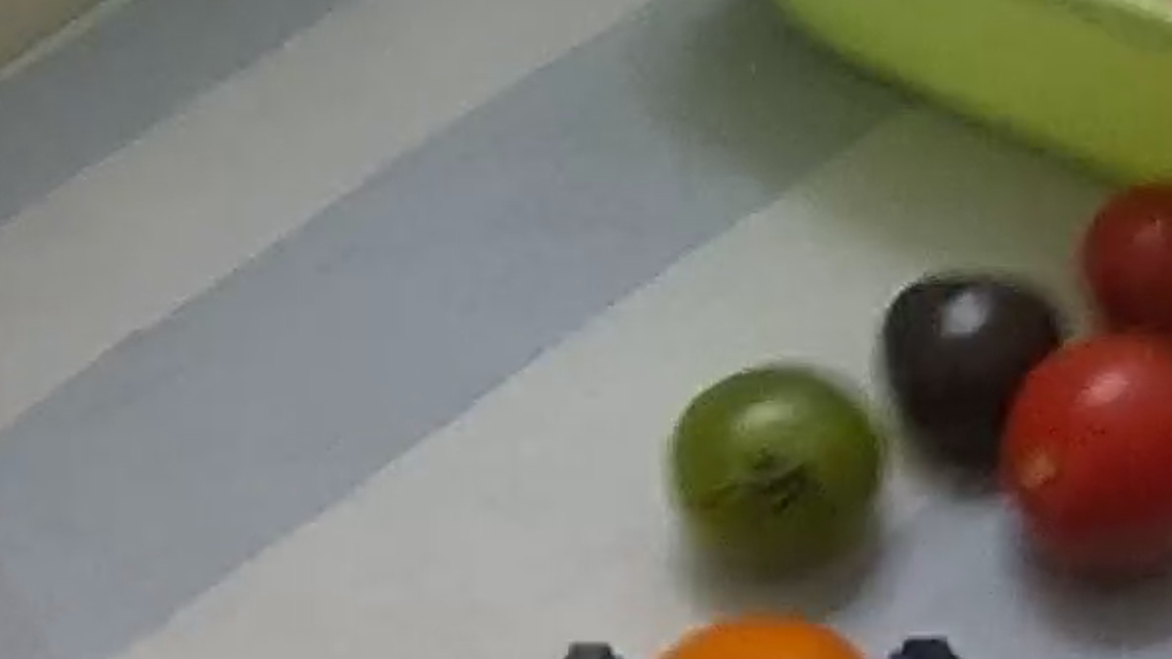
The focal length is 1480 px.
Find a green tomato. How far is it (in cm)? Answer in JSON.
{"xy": [780, 456], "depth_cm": 18.6}
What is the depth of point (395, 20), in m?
0.305
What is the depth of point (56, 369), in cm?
24.9
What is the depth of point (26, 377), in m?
0.248
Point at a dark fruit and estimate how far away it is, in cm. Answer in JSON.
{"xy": [965, 340], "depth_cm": 19.6}
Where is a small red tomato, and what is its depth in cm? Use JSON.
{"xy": [1119, 429], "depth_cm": 17.8}
